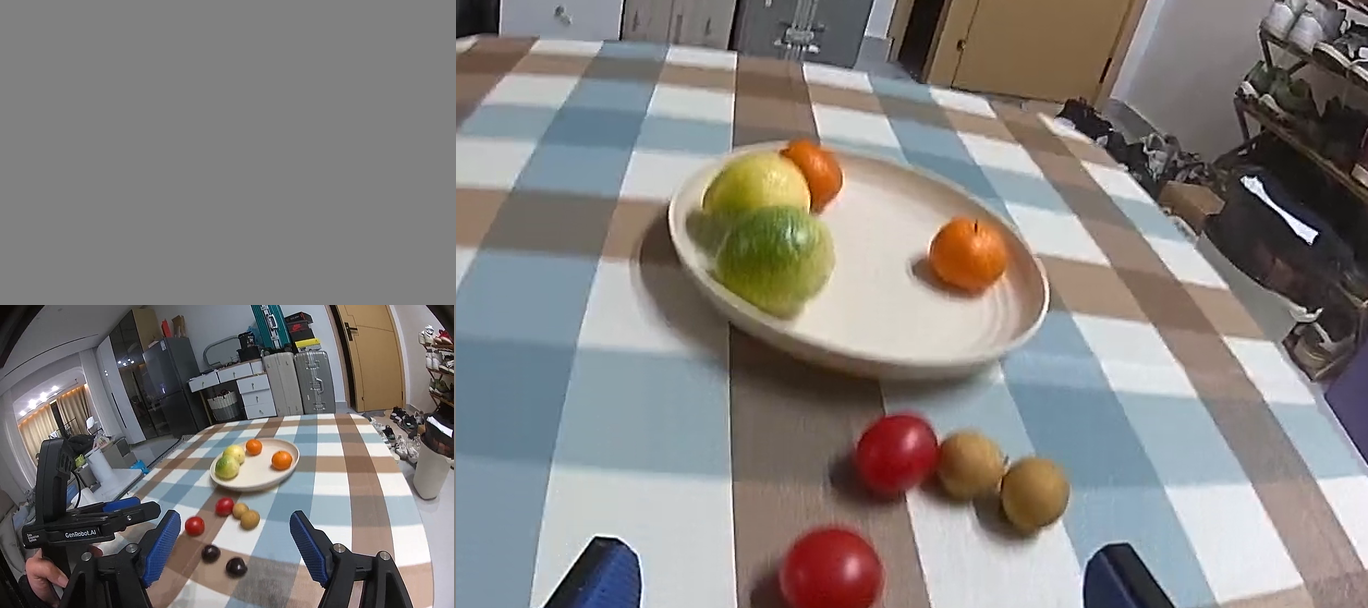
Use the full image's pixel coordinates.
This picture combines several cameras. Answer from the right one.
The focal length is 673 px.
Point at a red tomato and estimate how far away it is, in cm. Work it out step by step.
Location: (832, 576)
Edges: (786, 607), (873, 546)
Size in the image = sqrt((873 - 786)**2 + (607 - 546)**2) = 106 px
Actual size ~ 4.0 cm
Distance from the camera = focal length * actual size / size in the image = 673 * 4.0 / 106 = 25.4 cm
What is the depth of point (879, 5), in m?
2.79
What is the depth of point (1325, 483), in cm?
41.4
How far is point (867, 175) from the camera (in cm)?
51.6
